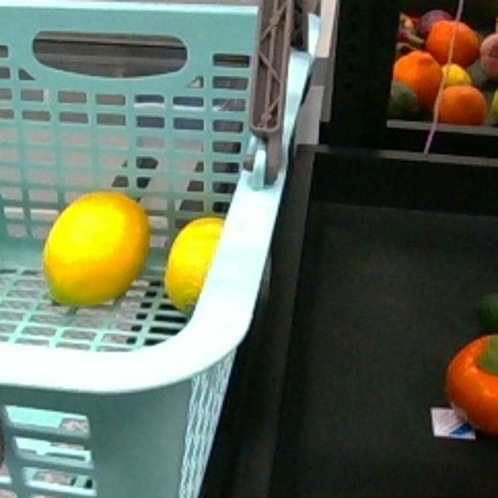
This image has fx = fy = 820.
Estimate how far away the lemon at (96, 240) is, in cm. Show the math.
True span ≈ 7.5 cm
Endpoints: (96, 192), (96, 303)
Span in the image = 303 - 192 = 111 px
Depth = focal length · true span / span in the image = 820 · 7.5 / 111 = 55.4 cm
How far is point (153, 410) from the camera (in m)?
0.239
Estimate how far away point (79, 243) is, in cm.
52.6
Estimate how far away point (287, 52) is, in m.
0.302
